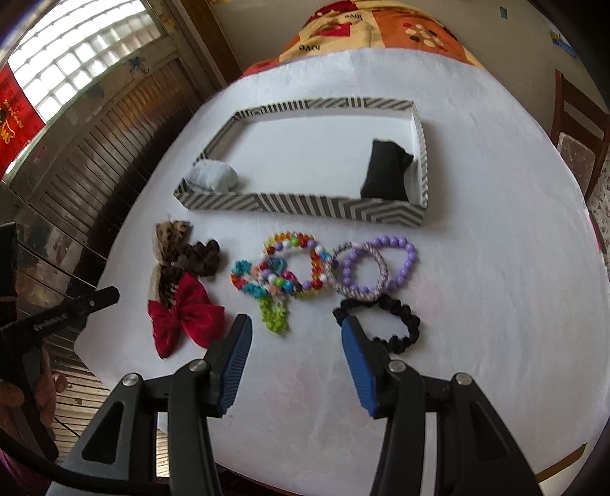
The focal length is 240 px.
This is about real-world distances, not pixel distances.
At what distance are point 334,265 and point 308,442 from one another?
0.166 meters

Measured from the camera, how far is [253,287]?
23.1 cm

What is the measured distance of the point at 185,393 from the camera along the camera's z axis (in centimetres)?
6.1

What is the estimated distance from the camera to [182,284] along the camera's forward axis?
9.37 inches

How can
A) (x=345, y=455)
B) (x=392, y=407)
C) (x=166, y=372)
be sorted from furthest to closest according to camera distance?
(x=166, y=372) > (x=345, y=455) > (x=392, y=407)

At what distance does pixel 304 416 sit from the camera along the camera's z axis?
0.169 m

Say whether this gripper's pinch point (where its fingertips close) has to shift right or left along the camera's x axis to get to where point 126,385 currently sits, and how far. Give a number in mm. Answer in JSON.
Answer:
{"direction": "left", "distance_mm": 61}

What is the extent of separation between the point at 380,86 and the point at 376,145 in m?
0.229

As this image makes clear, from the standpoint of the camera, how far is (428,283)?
19.0cm

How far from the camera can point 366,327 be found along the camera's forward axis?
7.44 inches

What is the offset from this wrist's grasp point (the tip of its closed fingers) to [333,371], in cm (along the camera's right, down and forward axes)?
(3.2, 5.8, 5.2)

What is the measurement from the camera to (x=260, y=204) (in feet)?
0.867

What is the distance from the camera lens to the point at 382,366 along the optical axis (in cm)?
7.7

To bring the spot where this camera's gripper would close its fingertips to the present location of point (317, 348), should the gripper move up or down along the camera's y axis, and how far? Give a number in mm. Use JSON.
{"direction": "down", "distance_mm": 40}

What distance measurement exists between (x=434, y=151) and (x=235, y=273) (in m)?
0.306

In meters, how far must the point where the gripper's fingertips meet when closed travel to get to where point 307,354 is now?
0.080

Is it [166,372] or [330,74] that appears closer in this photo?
[166,372]

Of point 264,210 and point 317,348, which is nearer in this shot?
point 317,348

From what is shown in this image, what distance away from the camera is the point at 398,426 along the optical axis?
0.159 ft

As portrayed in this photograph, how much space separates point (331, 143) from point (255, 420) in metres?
0.356

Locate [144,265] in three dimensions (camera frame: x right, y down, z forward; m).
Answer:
(-0.232, 0.007, 0.309)

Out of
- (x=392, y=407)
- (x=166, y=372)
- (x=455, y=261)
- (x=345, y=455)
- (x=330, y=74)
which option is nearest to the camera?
(x=392, y=407)

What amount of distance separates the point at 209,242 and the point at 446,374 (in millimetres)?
281

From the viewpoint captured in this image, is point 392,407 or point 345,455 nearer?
point 392,407

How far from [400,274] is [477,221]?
0.121m

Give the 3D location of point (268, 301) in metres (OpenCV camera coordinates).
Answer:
(-0.025, 0.039, 0.222)

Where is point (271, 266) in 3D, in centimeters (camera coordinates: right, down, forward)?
(-2.4, 0.6, 23.9)
